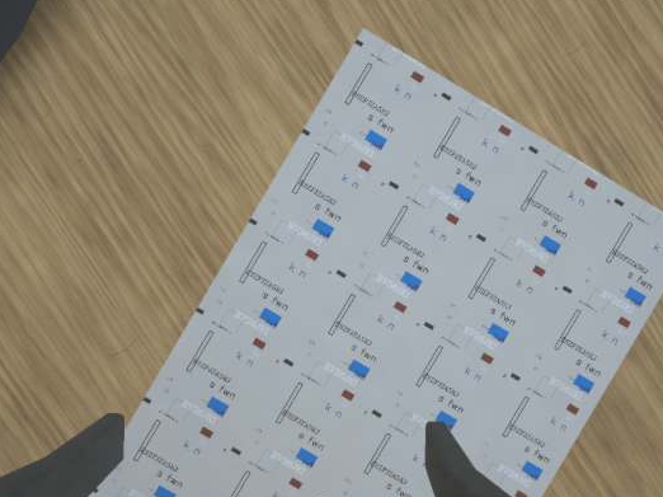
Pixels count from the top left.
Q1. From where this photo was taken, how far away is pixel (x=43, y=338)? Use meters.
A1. 0.318 m

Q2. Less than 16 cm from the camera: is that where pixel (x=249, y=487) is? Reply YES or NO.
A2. NO

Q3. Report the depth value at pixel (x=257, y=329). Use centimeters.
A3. 32.0 cm

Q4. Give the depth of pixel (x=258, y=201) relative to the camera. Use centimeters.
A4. 31.8 cm

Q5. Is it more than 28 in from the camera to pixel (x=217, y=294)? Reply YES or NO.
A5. NO

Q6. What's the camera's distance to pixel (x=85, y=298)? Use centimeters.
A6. 31.8 cm

